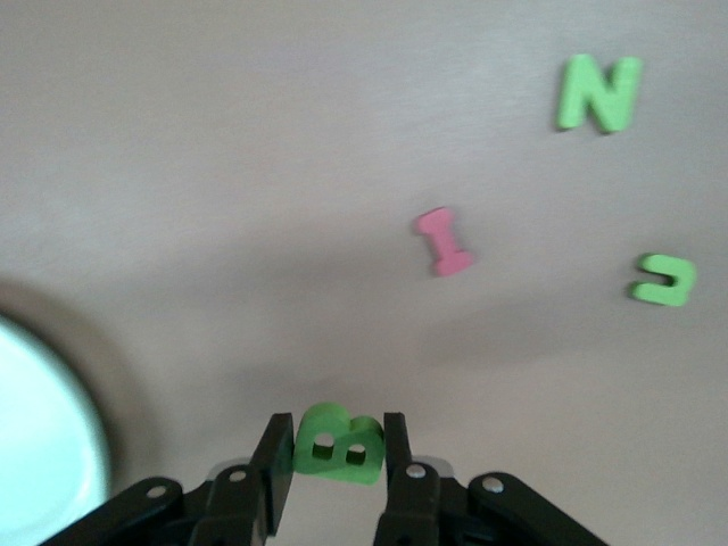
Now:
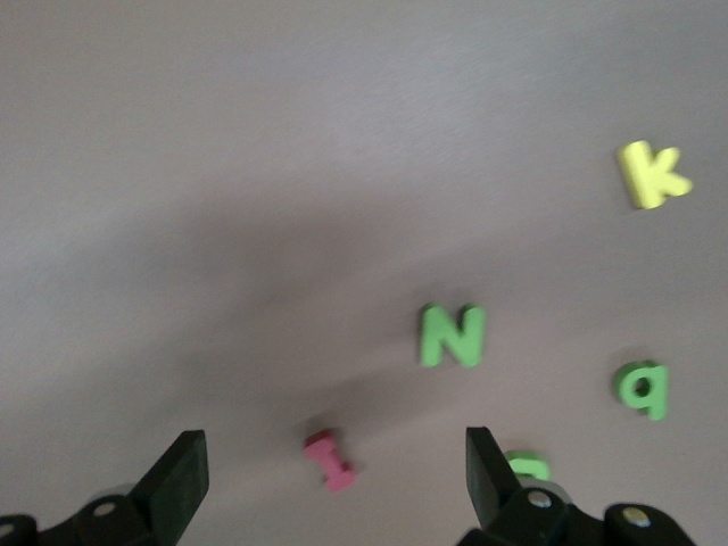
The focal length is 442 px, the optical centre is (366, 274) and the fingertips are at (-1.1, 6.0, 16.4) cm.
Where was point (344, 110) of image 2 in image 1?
out of view
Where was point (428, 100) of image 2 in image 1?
out of view
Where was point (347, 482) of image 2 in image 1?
[463, 266]
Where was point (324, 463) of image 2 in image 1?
[435, 241]
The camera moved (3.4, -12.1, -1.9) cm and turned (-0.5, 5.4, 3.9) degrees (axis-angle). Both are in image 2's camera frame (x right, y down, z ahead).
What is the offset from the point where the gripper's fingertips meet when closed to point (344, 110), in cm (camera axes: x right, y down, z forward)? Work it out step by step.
Match in image 1: out of view, so can't triangulate
Depth ≈ 20.1 cm
Right of the camera = (x - centre x) * depth / focal length = (344 - 366) * 20.1 / 442 = -1.0 cm
Down from the camera = (y - centre y) * depth / focal length = (110 - 274) * 20.1 / 442 = -7.5 cm
Offset = (right, down, depth) - fingertips = (-1.0, -7.5, 20.1) - (-1.1, 6.0, 16.4) = (0.1, -13.5, 3.7) cm
Between the fingers? no
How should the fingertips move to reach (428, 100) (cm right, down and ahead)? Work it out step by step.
Match in image 1: out of view, so can't triangulate
Depth ≈ 20.1 cm
Right of the camera = (x - centre x) * depth / focal length = (428 - 366) * 20.1 / 442 = 2.8 cm
Down from the camera = (y - centre y) * depth / focal length = (100 - 274) * 20.1 / 442 = -7.9 cm
Offset = (right, down, depth) - fingertips = (2.8, -7.9, 20.1) - (-1.1, 6.0, 16.4) = (3.9, -13.9, 3.7) cm
Between the fingers? no
